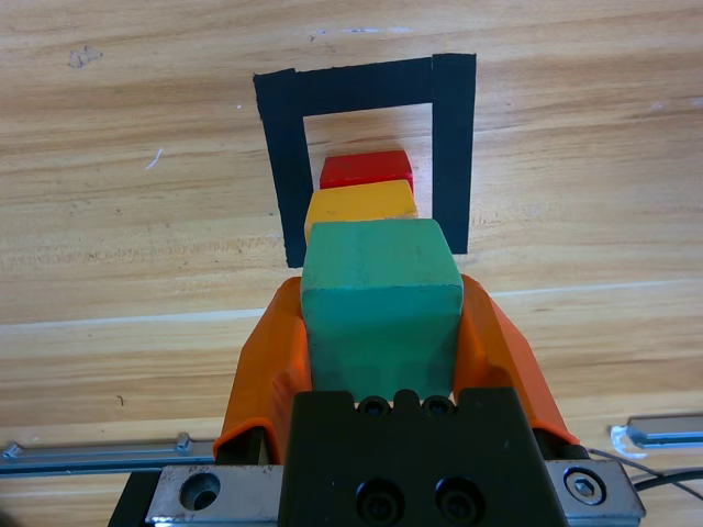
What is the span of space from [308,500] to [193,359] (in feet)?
0.806

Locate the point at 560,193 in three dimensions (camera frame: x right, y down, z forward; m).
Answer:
(0.110, -0.038, 0.225)

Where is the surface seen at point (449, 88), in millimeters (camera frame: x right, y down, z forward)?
(46, -83, 201)

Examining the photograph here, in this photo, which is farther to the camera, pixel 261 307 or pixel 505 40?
pixel 261 307

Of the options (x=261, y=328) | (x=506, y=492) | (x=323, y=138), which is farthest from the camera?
(x=323, y=138)

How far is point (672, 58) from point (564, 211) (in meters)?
0.081

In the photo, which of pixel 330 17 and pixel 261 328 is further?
pixel 330 17

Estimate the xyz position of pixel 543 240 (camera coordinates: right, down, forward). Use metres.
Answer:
(0.107, -0.014, 0.238)

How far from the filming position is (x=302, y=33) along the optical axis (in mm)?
191

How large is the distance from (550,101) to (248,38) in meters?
0.143

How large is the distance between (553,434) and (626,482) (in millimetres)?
17

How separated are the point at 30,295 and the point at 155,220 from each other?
10.3 cm

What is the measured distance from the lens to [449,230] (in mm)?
236

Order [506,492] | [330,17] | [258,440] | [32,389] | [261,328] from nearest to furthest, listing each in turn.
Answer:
[506,492], [258,440], [261,328], [330,17], [32,389]

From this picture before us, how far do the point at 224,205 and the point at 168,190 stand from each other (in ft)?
0.099

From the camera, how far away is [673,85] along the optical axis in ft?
0.651

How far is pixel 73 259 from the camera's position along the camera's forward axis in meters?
0.249

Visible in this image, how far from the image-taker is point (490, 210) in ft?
0.755

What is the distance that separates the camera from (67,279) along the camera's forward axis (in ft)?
0.841

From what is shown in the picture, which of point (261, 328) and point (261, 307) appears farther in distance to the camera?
point (261, 307)

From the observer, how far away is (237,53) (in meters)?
0.195

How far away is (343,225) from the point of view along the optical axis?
13.2cm

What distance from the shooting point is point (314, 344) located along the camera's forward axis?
0.117 m
